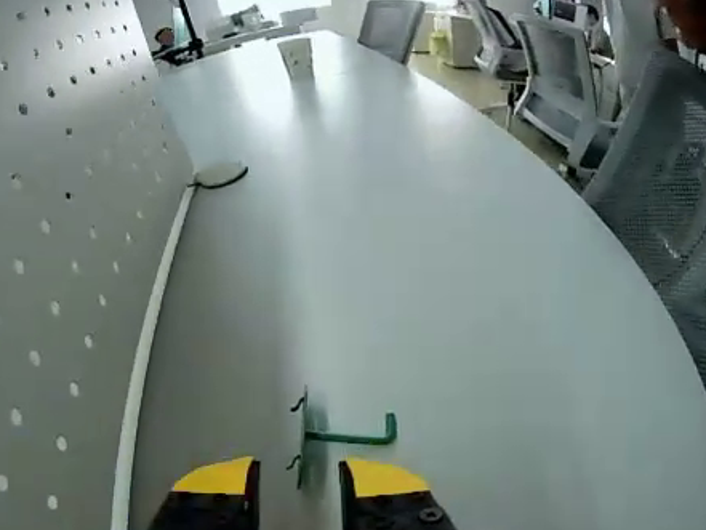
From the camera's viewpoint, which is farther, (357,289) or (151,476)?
(357,289)

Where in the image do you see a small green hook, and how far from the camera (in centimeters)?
[346,437], 12.9 centimeters

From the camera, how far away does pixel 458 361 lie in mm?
158

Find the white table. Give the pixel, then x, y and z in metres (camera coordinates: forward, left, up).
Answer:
(450, 279), at (0.196, -0.058, -0.008)

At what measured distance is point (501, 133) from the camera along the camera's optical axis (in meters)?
0.348

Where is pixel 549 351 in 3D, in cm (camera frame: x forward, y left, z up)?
(15.6, -10.8, -4.2)

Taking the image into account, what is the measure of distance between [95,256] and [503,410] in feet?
0.705

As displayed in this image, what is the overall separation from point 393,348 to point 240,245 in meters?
0.132

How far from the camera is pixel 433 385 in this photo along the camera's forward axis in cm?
15.0

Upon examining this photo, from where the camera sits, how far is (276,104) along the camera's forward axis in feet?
1.557

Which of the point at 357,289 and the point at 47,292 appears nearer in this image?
the point at 47,292

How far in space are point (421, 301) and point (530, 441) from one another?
0.313 feet

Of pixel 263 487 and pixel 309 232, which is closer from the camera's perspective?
pixel 263 487

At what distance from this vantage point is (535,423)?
0.427 ft

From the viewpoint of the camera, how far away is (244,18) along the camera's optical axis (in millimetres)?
2804

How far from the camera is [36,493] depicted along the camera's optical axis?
56 mm

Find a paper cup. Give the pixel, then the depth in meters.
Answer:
(296, 55), 0.571 meters

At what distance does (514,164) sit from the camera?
11.64 inches

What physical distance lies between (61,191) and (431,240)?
0.710ft

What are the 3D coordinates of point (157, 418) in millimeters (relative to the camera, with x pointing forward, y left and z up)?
(140, 99, -78)

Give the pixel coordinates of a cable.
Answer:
[218,175]
